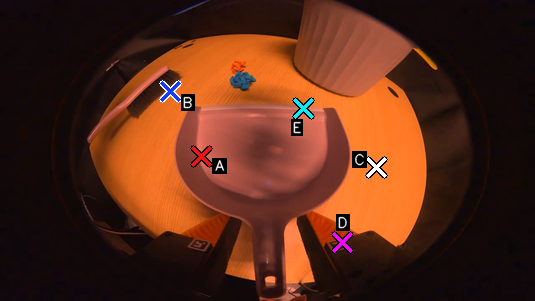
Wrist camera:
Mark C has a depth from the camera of 0.161 m.
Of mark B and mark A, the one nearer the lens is mark A.
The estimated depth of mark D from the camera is 0.062 m.
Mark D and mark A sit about 0.173 m from each other.
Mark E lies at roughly 0.156 m from the camera.
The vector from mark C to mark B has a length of 0.417 m.
